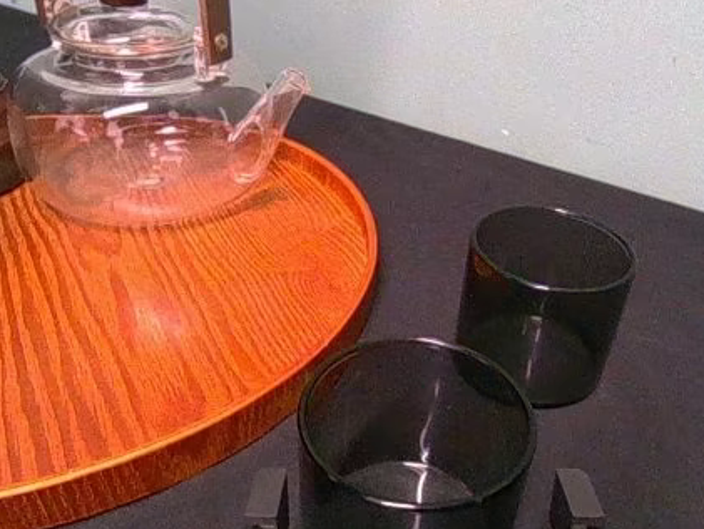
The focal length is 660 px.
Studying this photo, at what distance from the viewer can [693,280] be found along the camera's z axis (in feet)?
1.148

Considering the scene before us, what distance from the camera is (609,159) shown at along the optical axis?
452 mm

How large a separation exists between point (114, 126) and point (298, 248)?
0.360ft

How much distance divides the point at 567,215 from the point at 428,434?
0.123 m

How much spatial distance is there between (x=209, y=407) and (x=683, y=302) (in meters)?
0.243

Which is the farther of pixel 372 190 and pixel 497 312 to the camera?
pixel 372 190

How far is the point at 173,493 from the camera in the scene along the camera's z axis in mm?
228

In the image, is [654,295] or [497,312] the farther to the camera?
[654,295]

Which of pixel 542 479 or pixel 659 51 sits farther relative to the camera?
pixel 659 51

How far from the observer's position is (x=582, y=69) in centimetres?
43.8

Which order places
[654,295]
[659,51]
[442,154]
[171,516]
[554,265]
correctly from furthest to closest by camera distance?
[442,154]
[659,51]
[654,295]
[554,265]
[171,516]

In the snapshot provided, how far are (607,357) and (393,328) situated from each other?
0.098 meters

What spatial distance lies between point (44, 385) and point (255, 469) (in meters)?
0.096

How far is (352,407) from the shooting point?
0.711 ft

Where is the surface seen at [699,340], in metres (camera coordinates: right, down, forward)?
(0.168, 0.037, 0.305)

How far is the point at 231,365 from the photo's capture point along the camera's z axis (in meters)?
0.280

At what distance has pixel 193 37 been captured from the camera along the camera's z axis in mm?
353

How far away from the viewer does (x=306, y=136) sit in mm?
511

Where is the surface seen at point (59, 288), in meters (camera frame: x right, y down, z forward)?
(-0.140, 0.012, 0.326)

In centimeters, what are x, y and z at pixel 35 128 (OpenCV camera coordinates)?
(-16.1, -6.9, 35.0)

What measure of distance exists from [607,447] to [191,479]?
0.157 metres

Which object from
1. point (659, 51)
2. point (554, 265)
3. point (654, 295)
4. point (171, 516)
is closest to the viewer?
point (171, 516)

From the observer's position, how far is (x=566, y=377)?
25.9 centimetres
